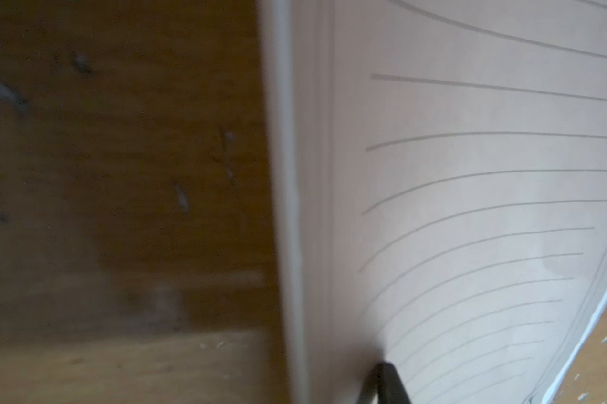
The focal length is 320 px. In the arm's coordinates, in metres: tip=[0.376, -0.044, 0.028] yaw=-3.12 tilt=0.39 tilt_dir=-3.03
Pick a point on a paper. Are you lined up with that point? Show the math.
Paper: pixel (497, 55)
Going straight down, the gripper lands at: (334, 340)
Error right in the image ~ 0.041 m
Error up in the image ~ 0.082 m
Image right, in the arm's axes = (cos(yaw), sin(yaw)) = (cos(-3.12), sin(-3.12)) = (-1.000, -0.022)
Image up, in the arm's axes = (-sin(yaw), cos(yaw)) = (0.022, -1.000)
Move = error right * image right + error up * image up = 0.041 * (-1.000, -0.022) + 0.082 * (0.022, -1.000) = (-0.039, -0.083) m
New position = tip + move = (0.376, -0.044) + (-0.039, -0.083) = (0.337, -0.127) m
Length of the move = sqrt((-0.039)**2 + (-0.083)**2) = 0.092 m
Lined up (within 0.02 m)? 0.092 >= 0.02, so no
